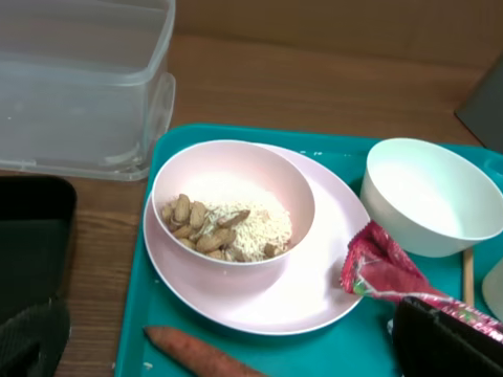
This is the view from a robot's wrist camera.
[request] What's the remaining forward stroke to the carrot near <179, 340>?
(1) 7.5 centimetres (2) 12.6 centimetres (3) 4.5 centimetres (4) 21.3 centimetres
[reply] 1
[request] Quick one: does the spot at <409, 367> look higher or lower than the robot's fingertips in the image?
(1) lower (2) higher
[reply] 1
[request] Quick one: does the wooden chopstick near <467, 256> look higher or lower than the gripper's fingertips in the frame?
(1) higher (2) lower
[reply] 1
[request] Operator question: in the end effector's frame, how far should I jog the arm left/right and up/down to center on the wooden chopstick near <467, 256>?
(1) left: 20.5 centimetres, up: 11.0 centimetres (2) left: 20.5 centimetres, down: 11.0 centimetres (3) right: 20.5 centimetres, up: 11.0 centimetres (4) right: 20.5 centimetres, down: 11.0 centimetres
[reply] 4
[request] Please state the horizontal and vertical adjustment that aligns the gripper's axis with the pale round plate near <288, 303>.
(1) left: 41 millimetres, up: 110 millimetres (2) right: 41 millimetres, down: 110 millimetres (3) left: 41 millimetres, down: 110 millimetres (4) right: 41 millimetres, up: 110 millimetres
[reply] 2
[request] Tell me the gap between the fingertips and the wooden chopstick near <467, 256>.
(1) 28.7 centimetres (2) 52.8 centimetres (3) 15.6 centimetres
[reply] 1
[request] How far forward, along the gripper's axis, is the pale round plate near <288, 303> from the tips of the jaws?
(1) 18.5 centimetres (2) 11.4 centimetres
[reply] 2
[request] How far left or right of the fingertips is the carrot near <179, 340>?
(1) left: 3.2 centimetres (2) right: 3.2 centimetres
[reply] 1
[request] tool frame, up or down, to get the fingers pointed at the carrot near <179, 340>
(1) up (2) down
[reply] 2
